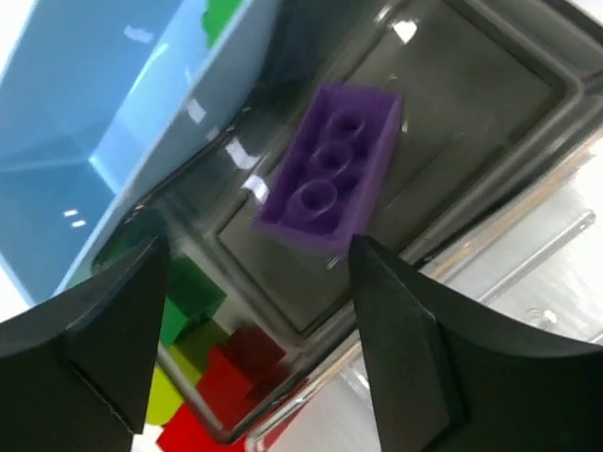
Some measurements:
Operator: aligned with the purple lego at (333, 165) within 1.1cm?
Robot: no
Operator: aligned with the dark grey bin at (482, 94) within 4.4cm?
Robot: no
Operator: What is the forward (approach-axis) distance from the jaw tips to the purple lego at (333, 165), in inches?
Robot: 1.3in
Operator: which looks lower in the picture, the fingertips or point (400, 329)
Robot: point (400, 329)
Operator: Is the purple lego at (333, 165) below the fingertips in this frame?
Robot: no
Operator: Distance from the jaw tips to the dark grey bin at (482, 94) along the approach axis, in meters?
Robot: 0.049m
